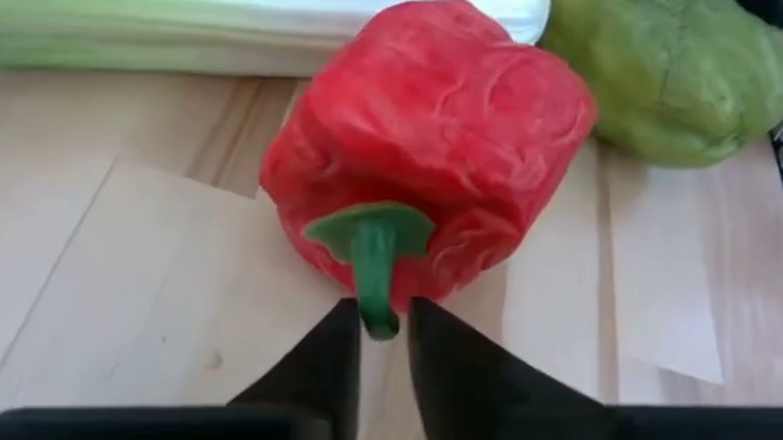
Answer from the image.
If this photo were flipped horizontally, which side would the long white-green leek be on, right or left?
right

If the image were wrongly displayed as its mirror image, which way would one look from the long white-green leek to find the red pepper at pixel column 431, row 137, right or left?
left

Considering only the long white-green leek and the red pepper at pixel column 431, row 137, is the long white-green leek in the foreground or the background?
the background

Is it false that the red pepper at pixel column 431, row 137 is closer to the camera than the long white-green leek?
no

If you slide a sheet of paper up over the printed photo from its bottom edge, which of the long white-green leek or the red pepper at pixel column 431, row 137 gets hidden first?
the red pepper

